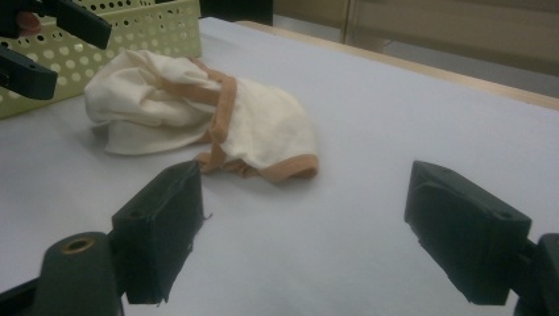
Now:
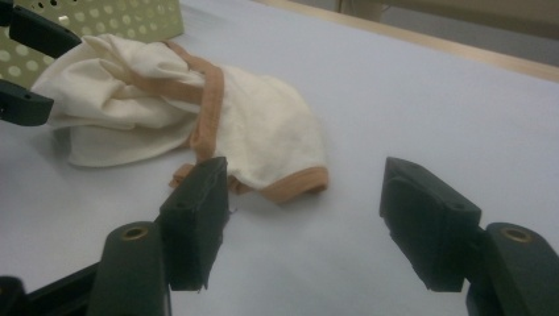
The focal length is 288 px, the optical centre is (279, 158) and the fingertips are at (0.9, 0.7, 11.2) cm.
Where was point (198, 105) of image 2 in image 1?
[214, 106]
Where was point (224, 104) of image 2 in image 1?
[236, 103]
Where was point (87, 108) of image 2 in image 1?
[127, 104]
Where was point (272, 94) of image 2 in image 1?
[275, 98]
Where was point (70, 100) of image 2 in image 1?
[114, 98]
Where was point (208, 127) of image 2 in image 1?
[223, 118]
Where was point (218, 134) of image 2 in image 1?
[230, 125]
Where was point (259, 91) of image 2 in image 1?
[264, 95]
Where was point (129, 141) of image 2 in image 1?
[156, 136]
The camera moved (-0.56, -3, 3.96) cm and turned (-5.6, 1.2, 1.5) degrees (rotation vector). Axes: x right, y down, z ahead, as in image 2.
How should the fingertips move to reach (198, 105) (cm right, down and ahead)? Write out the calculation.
Same point in image 1: (214, 106)
Lens distortion: small
With the camera's turn undone = (214, 106) rotated by (5.6, -1.2, -1.5) degrees = (204, 78)
Parallax in y = 78 - 105 = -27 px
Pixels from centre = 78 - 158 = -80 px
Depth = (focal length · move down - pixels from centre · move ahead) / parallax = (288 · (-3) - (-80) · 3.96) / (-27) = (-864 - (-316.8)) / (-27) = -547.2 / (-27) = 20.3 cm
Right of the camera = (x - centre x) · depth / focal length = (198 - 279) · 20.3 / 288 = -5.7 cm
Down from the camera = (y - centre y) · depth / focal length = (105 - 158) · 20.3 / 288 = -3.7 cm
From the fingertips = (right, down, depth) - fingertips = (-5.7, -3.7, 20.3) - (0.9, 0.7, 11.2) = (-6.6, -4.4, 9.1) cm
Between the fingers? no
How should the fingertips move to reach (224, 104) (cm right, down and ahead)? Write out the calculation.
Same point in image 1: (236, 103)
Lens distortion: small
With the camera's turn undone = (236, 103) rotated by (5.6, -1.2, -1.5) degrees = (227, 74)
Parallax in y = 74 - 104 = -30 px
Pixels from centre = 74 - 158 = -84 px
Depth = (focal length · move down - pixels from centre · move ahead) / parallax = (288 · (-3) - (-84) · 3.96) / (-30) = (-864 - (-332.64)) / (-30) = -531.36 / (-30) = 17.7 cm
Right of the camera = (x - centre x) · depth / focal length = (224 - 279) · 17.7 / 288 = -3.4 cm
Down from the camera = (y - centre y) · depth / focal length = (104 - 158) · 17.7 / 288 = -3.3 cm
From the fingertips = (right, down, depth) - fingertips = (-3.4, -3.3, 17.7) - (0.9, 0.7, 11.2) = (-4.3, -4.0, 6.5) cm
Between the fingers? no
